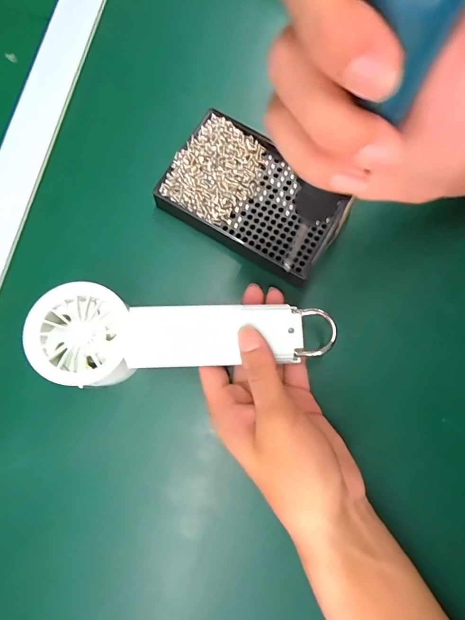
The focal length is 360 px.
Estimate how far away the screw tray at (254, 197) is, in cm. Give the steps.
Endpoints: (176, 151), (333, 241)
Actual span ~ 14.5 cm
Span in pixels = sqrt((333 - 176)**2 + (241 - 151)**2) = 181 px
Depth = focal length * actual span / span in pixels = 360 * 14.5 / 181 = 28.8 cm
